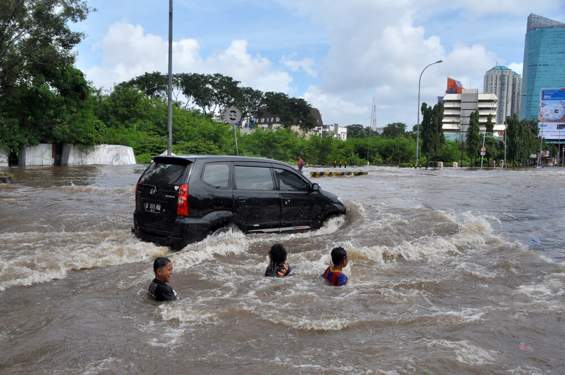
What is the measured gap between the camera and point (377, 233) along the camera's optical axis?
863cm

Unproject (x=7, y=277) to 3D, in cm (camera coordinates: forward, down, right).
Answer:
(512, 102, -314)

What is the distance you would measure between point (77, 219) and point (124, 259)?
3.97 metres

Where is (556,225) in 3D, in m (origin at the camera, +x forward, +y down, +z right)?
(10.23, 0.87, 6.24)

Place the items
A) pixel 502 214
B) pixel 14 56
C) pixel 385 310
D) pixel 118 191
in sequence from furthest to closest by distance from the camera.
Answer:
pixel 14 56, pixel 118 191, pixel 502 214, pixel 385 310

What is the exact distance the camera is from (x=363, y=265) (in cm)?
650

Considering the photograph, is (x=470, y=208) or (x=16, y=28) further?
(x=16, y=28)

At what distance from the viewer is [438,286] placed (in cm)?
543

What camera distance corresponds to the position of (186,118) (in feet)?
165

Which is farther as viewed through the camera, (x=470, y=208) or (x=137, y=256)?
(x=470, y=208)

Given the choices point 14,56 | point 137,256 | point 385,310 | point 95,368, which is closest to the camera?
point 95,368

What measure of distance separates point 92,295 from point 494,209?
11.4 m

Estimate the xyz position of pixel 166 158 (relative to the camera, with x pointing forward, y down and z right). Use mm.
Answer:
(6812, -432, -1757)

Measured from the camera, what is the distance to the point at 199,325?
402cm

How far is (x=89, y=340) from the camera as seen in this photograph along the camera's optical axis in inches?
143

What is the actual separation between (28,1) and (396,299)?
63.0 ft

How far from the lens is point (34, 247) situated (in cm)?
669

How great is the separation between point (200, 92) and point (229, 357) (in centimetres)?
7356

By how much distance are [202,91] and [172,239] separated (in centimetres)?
7025

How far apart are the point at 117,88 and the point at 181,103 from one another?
73.5 feet

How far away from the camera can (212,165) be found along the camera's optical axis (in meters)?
6.82

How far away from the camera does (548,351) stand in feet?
12.0

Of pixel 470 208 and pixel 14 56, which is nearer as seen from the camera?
pixel 470 208
